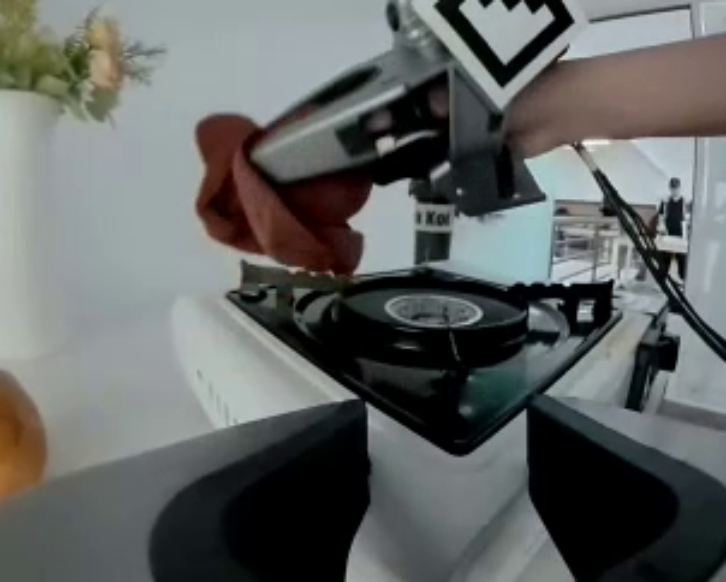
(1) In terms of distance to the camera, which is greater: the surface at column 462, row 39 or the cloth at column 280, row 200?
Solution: The cloth at column 280, row 200
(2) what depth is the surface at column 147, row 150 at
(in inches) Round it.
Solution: 34 in
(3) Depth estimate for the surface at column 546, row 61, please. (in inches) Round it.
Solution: 5 in
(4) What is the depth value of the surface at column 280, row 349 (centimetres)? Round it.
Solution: 19 cm
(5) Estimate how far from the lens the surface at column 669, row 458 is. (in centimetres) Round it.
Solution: 6 cm
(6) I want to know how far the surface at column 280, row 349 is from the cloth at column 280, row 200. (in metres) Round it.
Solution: 0.09 m
